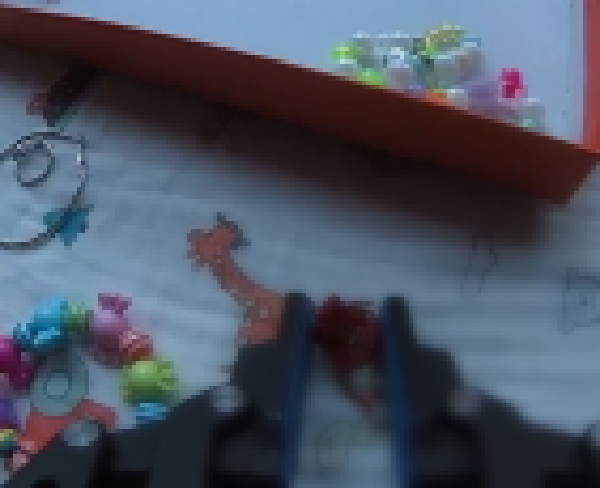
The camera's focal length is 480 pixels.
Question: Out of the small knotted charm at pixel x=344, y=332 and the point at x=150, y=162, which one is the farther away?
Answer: point at x=150, y=162

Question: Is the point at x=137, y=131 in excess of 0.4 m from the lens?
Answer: No

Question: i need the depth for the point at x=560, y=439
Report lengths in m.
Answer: 0.071

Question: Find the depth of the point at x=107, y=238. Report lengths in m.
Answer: 0.147

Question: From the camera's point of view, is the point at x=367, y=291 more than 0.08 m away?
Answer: Yes

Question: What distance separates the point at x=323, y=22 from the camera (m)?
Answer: 0.176

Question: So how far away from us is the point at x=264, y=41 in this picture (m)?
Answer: 0.173

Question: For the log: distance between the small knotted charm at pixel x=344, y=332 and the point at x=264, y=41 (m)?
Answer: 0.116

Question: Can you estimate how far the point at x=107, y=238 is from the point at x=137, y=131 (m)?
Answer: 0.042

